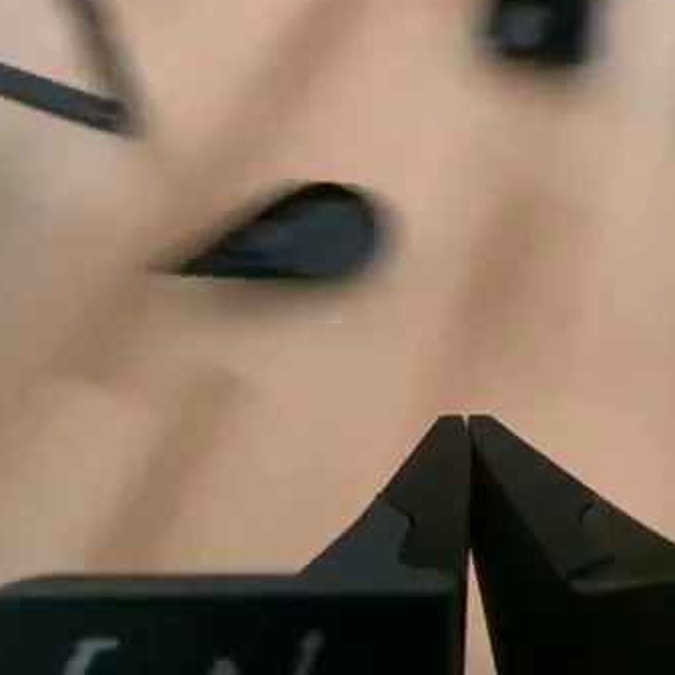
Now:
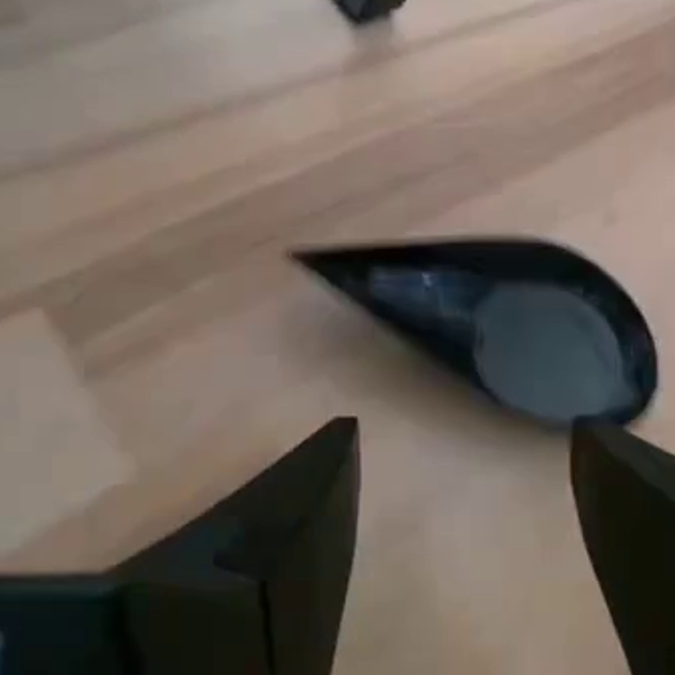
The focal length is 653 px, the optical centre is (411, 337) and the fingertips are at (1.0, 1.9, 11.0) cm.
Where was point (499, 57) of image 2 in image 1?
[215, 95]
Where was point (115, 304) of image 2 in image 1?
[94, 352]
